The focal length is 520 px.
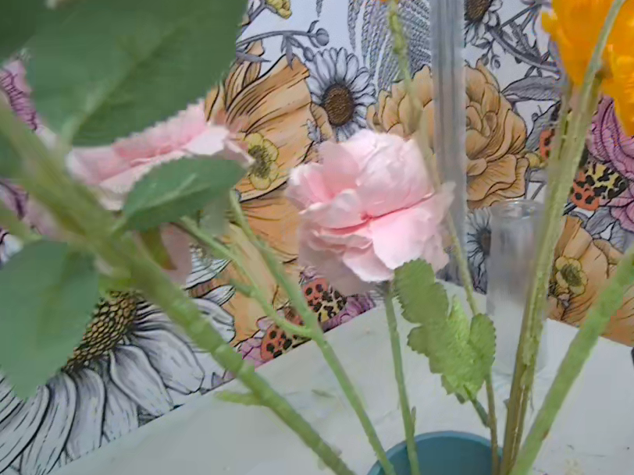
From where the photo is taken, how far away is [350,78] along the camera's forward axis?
2.568 feet

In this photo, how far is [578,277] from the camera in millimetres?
765

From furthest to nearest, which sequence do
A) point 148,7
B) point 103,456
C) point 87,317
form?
point 103,456 → point 87,317 → point 148,7

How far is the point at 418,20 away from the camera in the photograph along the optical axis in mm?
835

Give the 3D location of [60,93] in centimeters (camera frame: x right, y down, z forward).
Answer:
(-4.4, -2.4, 11.7)

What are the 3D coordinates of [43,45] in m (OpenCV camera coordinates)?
(-0.045, -0.031, 0.113)

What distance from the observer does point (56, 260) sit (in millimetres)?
135

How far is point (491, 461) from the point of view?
23.0 centimetres

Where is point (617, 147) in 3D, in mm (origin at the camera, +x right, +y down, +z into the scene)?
(417, -122, 665)

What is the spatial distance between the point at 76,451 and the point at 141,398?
7.8cm

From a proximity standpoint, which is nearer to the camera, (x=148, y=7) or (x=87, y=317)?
(x=148, y=7)

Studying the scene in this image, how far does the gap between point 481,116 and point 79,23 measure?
81.6 cm

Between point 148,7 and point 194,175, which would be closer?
point 148,7

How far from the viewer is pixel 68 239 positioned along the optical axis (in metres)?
0.141

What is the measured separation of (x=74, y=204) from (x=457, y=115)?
2.706ft

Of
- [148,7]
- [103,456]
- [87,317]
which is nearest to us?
[148,7]

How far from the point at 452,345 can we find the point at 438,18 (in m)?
0.741

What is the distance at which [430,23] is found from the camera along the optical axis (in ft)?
2.778

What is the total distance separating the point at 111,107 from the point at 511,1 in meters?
0.775

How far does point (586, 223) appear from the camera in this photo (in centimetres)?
73.0

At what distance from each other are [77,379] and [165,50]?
600 millimetres

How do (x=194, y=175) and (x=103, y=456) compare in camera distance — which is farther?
(x=103, y=456)

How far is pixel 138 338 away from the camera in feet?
2.230
